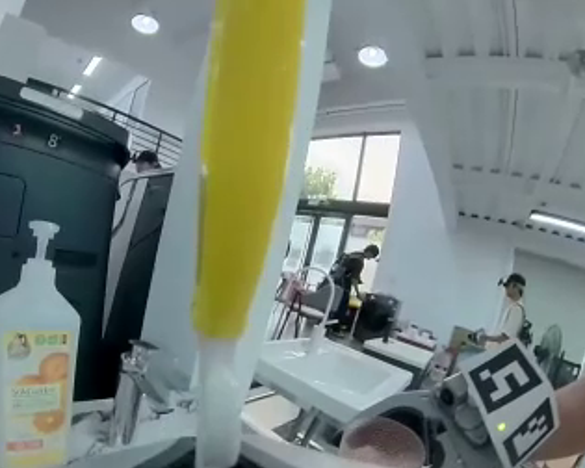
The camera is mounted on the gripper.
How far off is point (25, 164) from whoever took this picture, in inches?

16

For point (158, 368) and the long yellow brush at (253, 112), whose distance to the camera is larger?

point (158, 368)

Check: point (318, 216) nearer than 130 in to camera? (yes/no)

no

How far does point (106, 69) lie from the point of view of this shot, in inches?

157

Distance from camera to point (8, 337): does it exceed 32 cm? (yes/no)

no

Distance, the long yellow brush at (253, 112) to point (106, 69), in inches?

225

